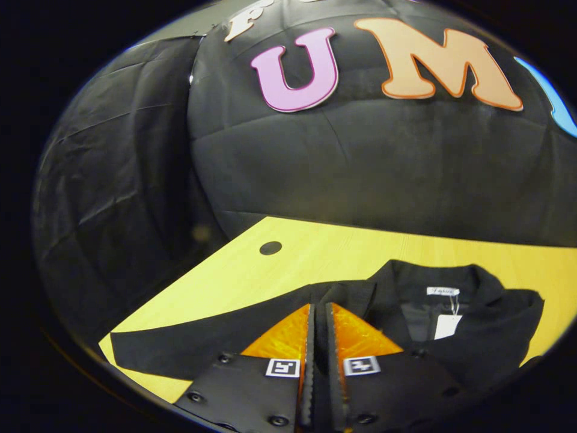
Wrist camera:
From the camera's point of view, how much farther is pixel column 178, row 227 than pixel column 389, row 141?
A. 100.1 cm
B. 47.6 cm
B. 47.6 cm
Please tell me the depth of the yellow table seen at column 354, row 253 as seen from the camera.
A. 129.4 cm
B. 35.5 cm
C. 54.6 cm
D. 84.1 cm
B. 35.5 cm
How far are pixel column 178, row 227 and the yellow table seen at column 354, row 253 from each other?
A. 79.7 cm
B. 174.3 cm
C. 36.5 cm
A. 79.7 cm
I need to know if pixel column 370, row 252 is closer than 62 cm to the camera.
A. Yes
B. No
A. Yes
is the camera less than 110 cm away from pixel column 235, row 251
A. No
B. Yes
B. Yes
Does pixel column 409, row 95 fall at a range of less than 50 cm from the camera?
A. No
B. Yes
B. Yes
